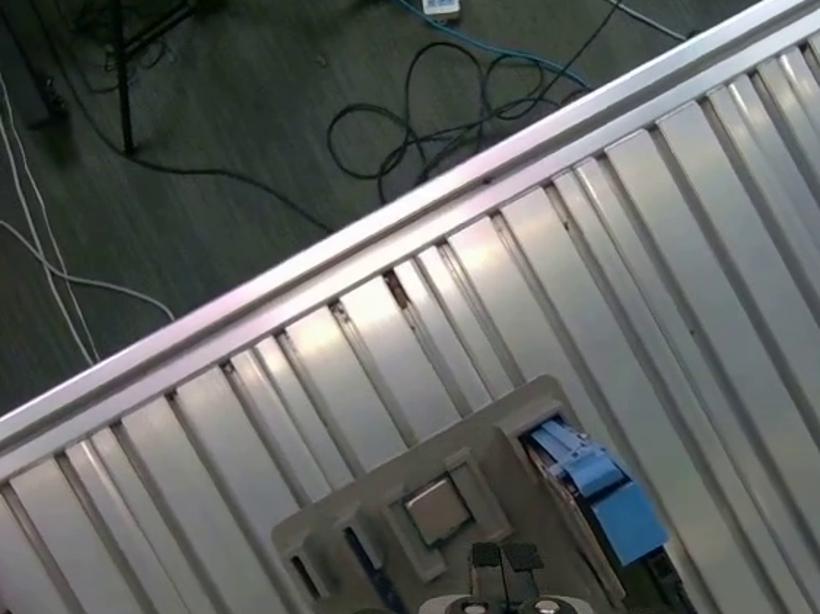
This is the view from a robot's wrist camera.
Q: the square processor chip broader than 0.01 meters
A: Yes
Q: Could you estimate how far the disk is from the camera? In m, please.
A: 0.223 meters, roughly.
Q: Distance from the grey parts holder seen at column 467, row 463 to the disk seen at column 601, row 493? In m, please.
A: Around 0.146 meters.
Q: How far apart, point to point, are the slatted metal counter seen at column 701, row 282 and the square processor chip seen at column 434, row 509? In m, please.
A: Just about 0.230 meters.
